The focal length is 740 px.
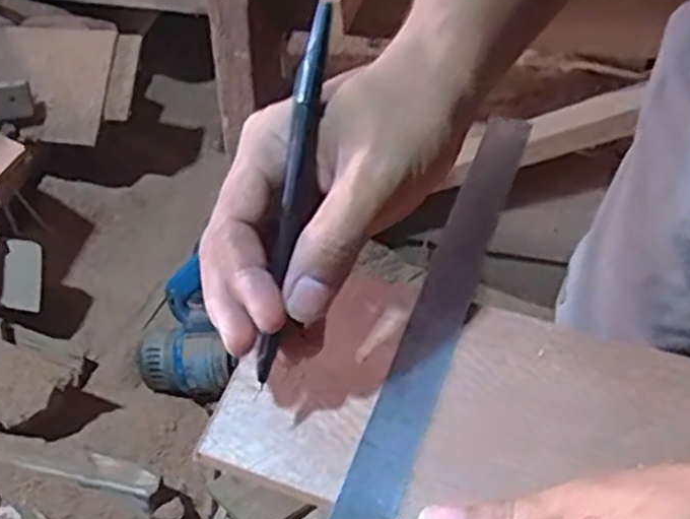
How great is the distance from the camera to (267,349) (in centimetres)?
31.8

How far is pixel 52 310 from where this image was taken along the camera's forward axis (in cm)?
119.3

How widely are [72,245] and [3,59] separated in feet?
1.234

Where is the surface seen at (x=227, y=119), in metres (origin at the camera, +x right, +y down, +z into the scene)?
(-0.182, -0.205, 1.136)

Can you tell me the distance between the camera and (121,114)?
124.2cm

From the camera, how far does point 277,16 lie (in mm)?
1064

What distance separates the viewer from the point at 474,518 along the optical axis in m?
0.302

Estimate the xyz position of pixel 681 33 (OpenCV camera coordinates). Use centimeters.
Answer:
(21.7, -14.6, 57.7)

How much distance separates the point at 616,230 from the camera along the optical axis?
697 mm

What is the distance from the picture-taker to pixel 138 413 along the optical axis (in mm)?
1152

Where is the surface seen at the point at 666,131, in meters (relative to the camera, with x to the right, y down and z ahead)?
(0.222, -0.086, 0.605)

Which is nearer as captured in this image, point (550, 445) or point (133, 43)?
point (550, 445)

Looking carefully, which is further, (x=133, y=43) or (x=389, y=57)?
(x=133, y=43)

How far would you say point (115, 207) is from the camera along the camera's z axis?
1.330 meters

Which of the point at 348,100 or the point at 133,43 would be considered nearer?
the point at 348,100

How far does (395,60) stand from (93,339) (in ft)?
3.301

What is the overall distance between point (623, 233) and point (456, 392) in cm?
37.0

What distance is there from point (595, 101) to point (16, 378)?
83.2 cm

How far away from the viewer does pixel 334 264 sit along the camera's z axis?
306 mm

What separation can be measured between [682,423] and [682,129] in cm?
28.8

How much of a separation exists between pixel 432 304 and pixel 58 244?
0.994 m
